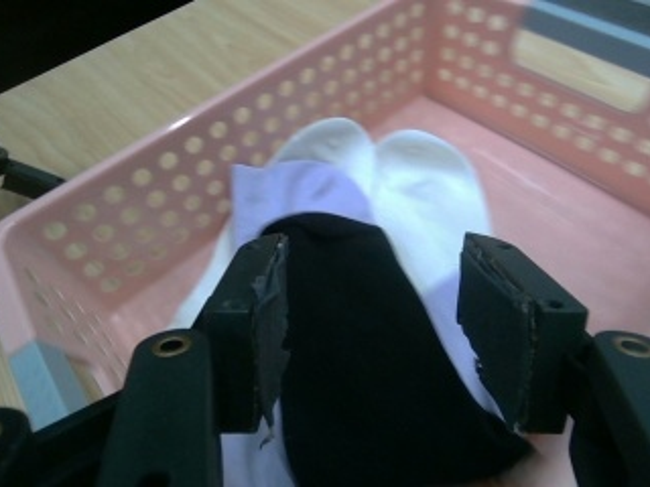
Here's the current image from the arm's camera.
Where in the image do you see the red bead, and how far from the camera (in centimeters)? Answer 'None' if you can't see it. None
Give a pixel on a pink basket, and its distance along the optical axis in centimeters. Answer 'None' if you can't see it. (112,216), 21.6 centimeters
The spot at pixel (386,431) is how far from the camera (centimeters)? Leave out the unit. 18.1
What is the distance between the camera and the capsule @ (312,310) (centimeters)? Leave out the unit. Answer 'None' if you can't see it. None
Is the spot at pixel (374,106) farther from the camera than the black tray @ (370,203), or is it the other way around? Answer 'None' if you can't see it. None
Is it more than 12 centimeters from the camera to the black sock @ (364,345)? Write 1 for yes and 0 for no. Answer 'None' if you can't see it. 1
